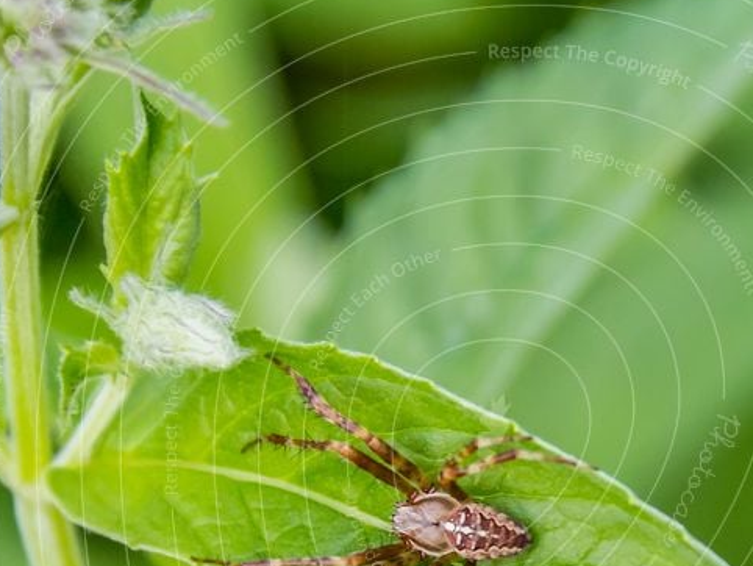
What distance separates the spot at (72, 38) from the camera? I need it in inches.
4.4 inches, roughly.
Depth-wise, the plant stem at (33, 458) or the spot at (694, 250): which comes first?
Looks like the plant stem at (33, 458).
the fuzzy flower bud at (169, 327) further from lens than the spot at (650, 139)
No
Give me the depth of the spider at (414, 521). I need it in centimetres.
Estimated at 12.1 centimetres.
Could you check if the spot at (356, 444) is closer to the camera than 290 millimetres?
Yes
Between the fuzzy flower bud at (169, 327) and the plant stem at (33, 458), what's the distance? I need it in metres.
That's roughly 0.014 metres.
